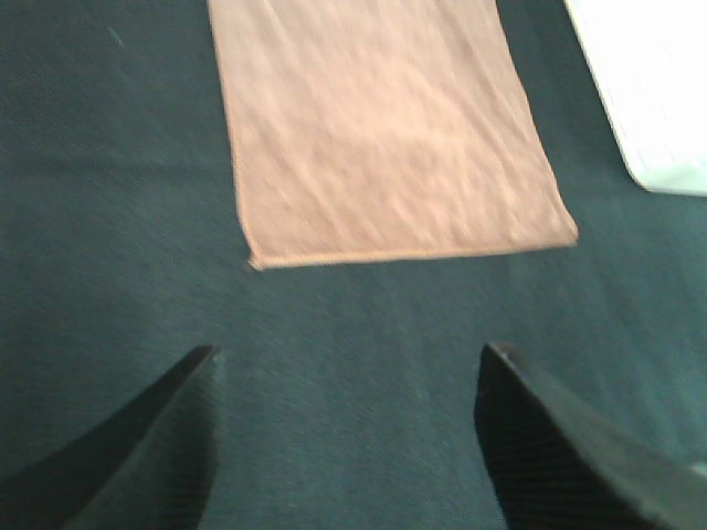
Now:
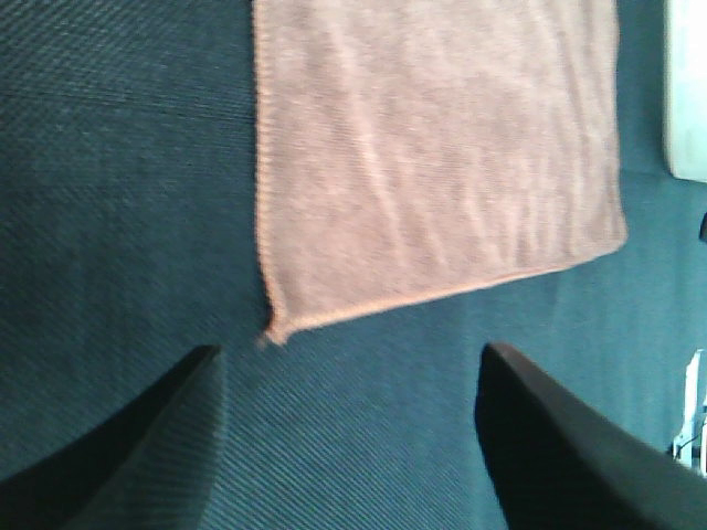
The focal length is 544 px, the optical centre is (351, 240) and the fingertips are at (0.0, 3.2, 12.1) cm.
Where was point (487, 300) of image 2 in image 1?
[428, 266]
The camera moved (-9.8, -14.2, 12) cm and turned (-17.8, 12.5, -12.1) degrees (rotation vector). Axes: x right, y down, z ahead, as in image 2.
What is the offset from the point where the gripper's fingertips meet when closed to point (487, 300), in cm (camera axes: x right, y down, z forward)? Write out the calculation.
Match in image 1: (428, 266)
Lens distortion: small
Without the rotation = (428, 266) rotated by (17.8, -12.5, 12.1) degrees = (320, 98)
Parallax in y = 98 - 300 = -202 px
Pixels from centre = 98 - 240 = -142 px
Depth = (focal length * move down - pixels from centre * move ahead) / parallax = (544 * (-14.2) - (-142) * 12) / (-202) = (-7724.8 - (-1704)) / (-202) = -6020.8 / (-202) = 29.8 cm
Right of the camera = (x - centre x) * depth / focal length = (487 - 351) * 29.8 / 544 = 7.5 cm
Down from the camera = (y - centre y) * depth / focal length = (300 - 240) * 29.8 / 544 = 3.3 cm
From the fingertips = (right, down, depth) - fingertips = (7.5, 3.3, 29.8) - (0.0, 3.2, 12.1) = (7.5, 0.1, 17.7) cm
Between the fingers? no
